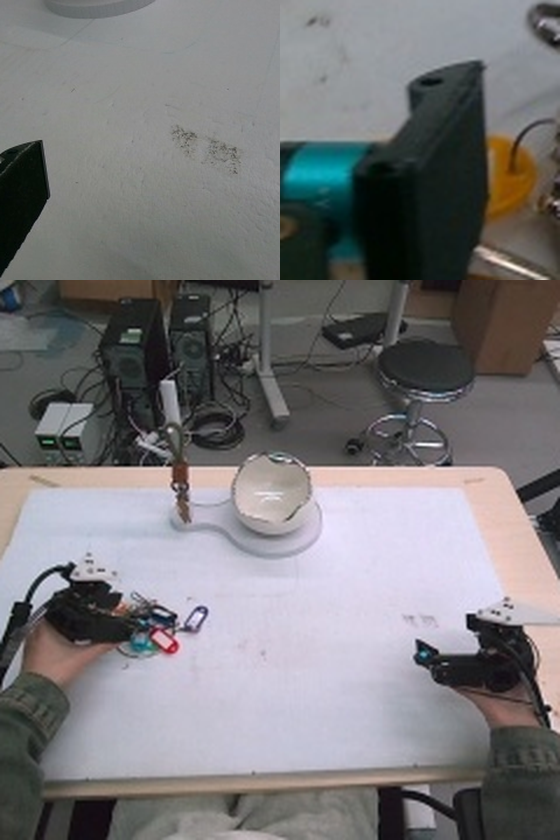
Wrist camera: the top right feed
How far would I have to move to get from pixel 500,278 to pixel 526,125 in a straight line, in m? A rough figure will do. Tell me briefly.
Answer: As the crow flies, pixel 500,278 to pixel 526,125 is 0.03 meters.
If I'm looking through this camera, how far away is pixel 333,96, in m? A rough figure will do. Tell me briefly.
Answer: The depth of pixel 333,96 is 0.14 meters.
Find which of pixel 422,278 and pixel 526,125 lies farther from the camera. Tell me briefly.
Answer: Seen from the camera, of pixel 422,278 and pixel 526,125 the further one is pixel 526,125.
